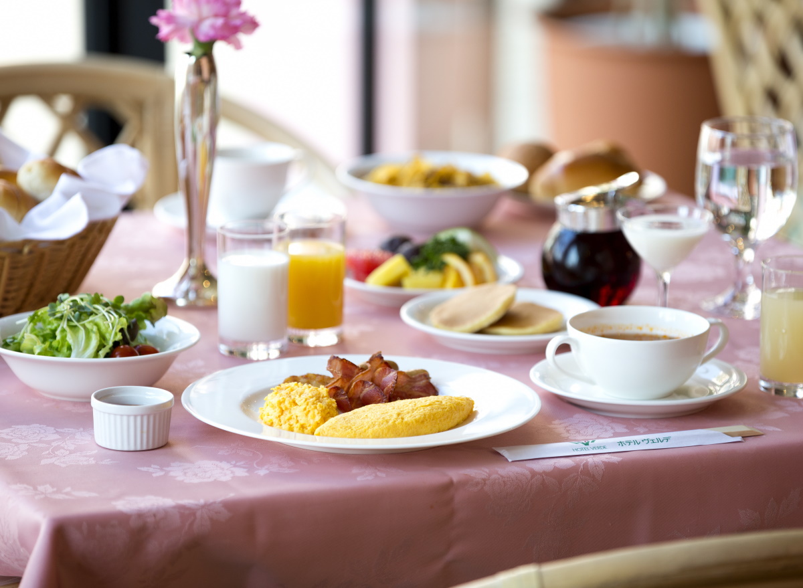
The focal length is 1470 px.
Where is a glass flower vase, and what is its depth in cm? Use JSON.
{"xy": [193, 178], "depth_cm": 125.2}
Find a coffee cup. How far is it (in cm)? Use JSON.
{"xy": [638, 349], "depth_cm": 100.2}
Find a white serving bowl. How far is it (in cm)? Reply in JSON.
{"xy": [433, 199], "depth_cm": 148.2}
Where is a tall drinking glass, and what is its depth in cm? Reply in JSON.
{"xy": [745, 195], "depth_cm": 125.9}
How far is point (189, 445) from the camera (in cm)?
96.6
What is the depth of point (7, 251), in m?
1.129
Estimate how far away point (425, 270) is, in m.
1.279
